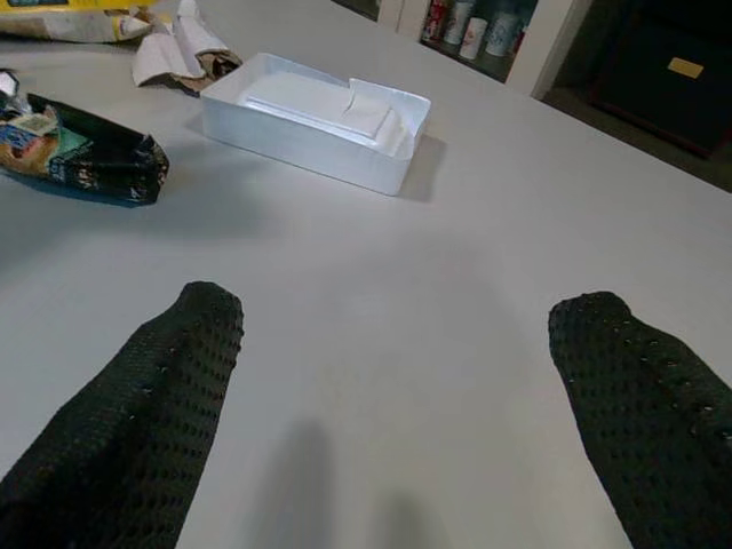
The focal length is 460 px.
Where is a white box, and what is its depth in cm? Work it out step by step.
Location: (355, 130)
Opposite edges: (212, 85), (415, 149)
Span in the image = sqrt((415 - 212)^2 + (149 - 85)^2) = 213 px
Physical span ≈ 15.0 cm
Depth = focal length * physical span / span in the image = 460 * 15.0 / 213 = 32.4 cm
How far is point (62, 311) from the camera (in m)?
0.198
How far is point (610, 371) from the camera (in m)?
0.078
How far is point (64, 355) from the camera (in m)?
0.183
